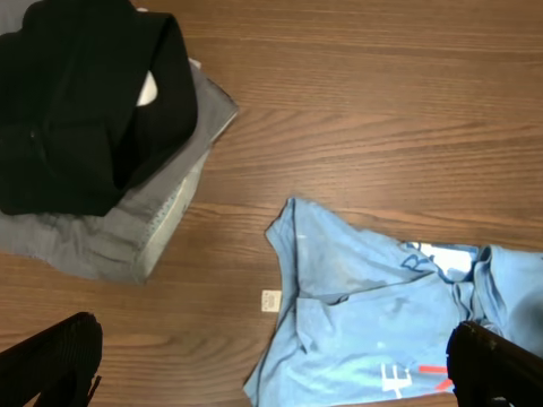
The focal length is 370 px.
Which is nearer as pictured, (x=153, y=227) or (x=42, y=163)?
(x=42, y=163)

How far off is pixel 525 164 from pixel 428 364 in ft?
0.931

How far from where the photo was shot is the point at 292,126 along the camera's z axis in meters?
0.464

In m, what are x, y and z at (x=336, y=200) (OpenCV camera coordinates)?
(0.081, -0.004, 0.459)

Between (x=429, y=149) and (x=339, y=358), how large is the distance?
28.3 centimetres

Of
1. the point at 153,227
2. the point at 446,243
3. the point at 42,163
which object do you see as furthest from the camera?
the point at 446,243

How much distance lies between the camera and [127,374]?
43.9cm

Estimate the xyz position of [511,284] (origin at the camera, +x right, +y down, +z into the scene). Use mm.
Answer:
(286, 96, 429)

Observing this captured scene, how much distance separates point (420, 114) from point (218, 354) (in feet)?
1.285

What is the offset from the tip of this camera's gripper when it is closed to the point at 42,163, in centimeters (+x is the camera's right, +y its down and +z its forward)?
(-19.8, -6.9, 22.2)

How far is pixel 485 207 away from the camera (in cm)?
46.2

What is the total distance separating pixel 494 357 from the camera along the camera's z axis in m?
0.075

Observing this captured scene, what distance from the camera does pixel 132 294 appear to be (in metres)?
0.445

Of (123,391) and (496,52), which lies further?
(496,52)

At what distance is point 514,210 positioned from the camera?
18.21 inches

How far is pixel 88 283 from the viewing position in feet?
1.461

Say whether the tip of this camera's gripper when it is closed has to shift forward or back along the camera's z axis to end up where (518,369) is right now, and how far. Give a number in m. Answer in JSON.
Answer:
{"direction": "back", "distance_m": 0.026}

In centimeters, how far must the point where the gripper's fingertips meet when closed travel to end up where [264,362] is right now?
38.0

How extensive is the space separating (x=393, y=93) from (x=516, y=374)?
0.451 metres

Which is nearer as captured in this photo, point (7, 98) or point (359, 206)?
point (7, 98)

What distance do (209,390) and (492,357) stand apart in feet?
1.407

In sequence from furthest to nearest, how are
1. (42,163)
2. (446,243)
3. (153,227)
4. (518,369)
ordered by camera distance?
1. (446,243)
2. (153,227)
3. (42,163)
4. (518,369)

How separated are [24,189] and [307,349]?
0.338 meters

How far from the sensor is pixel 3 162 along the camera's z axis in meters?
0.333

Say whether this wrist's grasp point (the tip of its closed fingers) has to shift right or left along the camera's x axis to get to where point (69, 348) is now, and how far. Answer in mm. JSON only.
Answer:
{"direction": "left", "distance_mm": 46}

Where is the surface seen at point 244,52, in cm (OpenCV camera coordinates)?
(-3.4, -19.3, 46.9)

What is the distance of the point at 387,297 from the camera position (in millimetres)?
426
